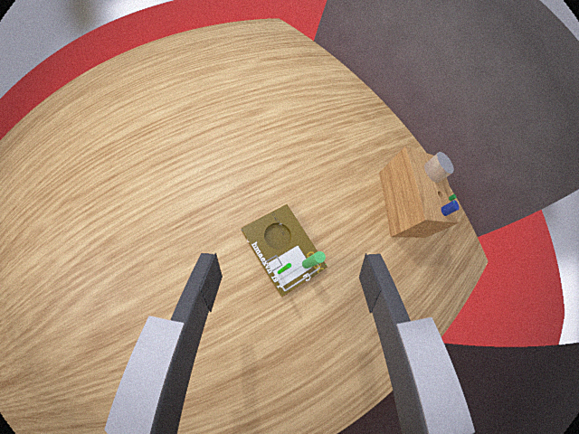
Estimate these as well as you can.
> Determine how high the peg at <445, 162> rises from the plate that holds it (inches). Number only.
1.0
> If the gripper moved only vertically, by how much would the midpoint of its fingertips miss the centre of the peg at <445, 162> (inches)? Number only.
8.9
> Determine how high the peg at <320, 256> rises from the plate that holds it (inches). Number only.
1.8
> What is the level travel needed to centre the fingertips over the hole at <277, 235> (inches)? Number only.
1.8
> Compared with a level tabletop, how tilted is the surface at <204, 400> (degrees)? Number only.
0
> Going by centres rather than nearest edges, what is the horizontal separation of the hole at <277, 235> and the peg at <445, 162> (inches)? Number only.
8.0
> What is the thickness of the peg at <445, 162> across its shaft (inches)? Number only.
1.2
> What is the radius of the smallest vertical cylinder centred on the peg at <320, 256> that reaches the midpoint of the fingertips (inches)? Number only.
1.5
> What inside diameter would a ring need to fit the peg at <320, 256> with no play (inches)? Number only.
0.4
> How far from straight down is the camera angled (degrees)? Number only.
23
